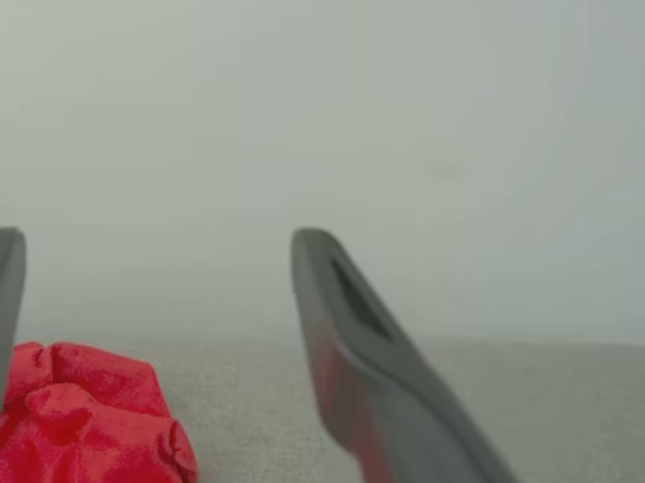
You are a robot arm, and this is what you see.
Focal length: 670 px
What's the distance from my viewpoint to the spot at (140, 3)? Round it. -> approx. 0.52 meters
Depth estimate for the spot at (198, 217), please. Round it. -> approx. 0.60 meters
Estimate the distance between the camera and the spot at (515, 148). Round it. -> approx. 0.59 meters
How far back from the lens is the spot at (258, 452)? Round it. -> approx. 0.36 meters
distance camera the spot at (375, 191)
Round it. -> approx. 0.60 meters
